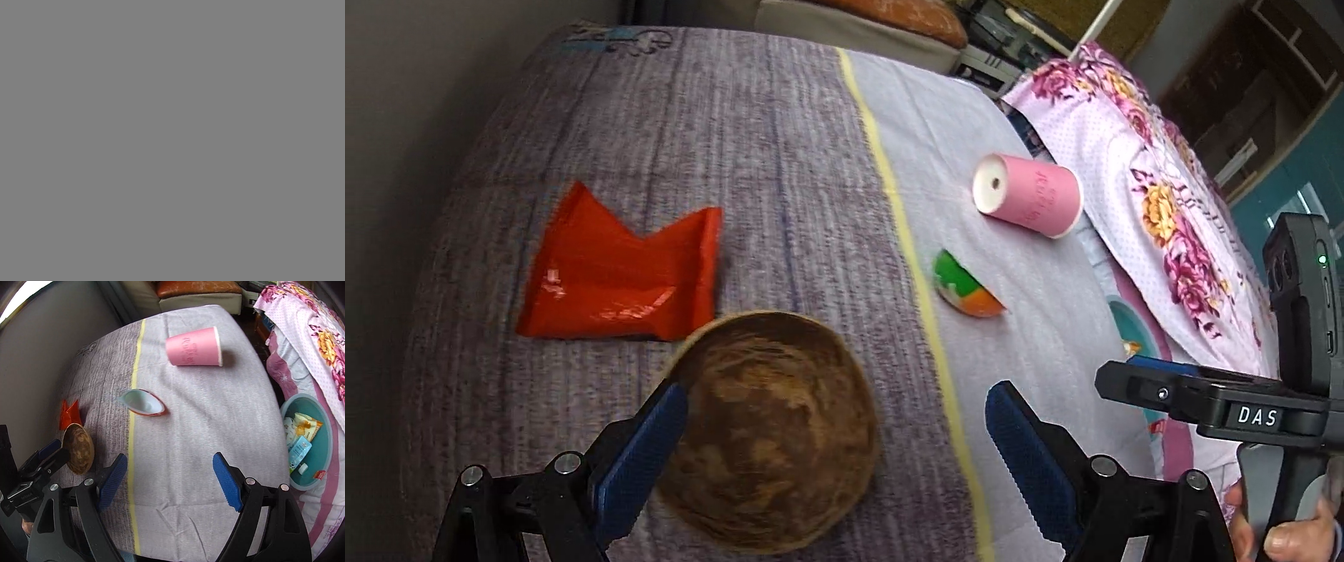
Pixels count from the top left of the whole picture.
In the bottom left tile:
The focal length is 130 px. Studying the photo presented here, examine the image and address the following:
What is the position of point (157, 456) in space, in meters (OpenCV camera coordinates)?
(-0.021, 0.056, 0.199)

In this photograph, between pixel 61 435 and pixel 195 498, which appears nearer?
pixel 195 498

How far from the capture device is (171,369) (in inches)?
9.32

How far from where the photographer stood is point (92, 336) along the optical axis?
0.582 meters

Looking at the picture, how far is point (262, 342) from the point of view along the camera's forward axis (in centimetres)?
57.6

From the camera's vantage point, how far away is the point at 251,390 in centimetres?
18.9

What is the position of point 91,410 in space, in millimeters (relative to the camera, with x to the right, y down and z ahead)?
(-178, -23, 265)

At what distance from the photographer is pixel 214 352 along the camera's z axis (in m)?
0.168

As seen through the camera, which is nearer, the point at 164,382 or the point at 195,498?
the point at 195,498

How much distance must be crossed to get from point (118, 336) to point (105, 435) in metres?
0.303

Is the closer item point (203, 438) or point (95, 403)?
point (203, 438)

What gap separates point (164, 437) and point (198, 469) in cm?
7.1

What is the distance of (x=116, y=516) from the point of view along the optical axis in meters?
0.183

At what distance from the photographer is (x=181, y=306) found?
711mm

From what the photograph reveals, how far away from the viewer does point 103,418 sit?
25.0 centimetres

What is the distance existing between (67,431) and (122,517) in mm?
206

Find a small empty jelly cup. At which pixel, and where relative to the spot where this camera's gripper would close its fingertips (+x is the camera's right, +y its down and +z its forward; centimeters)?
(143, 405), offset (-4.8, -6.2, 10.0)

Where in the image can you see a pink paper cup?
(194,348)

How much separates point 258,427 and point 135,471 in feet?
0.683

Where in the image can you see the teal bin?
(328, 454)
